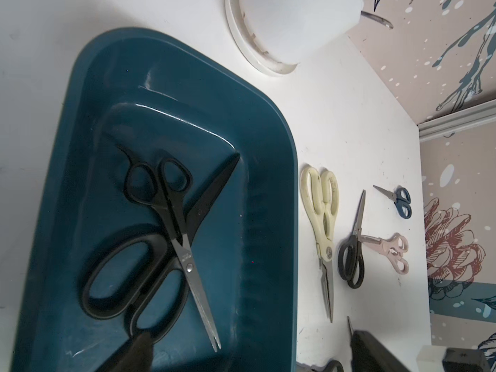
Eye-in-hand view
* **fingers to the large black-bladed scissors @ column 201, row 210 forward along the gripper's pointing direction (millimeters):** 122
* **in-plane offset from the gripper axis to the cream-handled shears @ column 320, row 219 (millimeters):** right: 94, down: 74
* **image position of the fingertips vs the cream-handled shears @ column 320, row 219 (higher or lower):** lower
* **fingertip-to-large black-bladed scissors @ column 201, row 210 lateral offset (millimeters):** left: 46
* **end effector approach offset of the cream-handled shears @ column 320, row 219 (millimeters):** 221
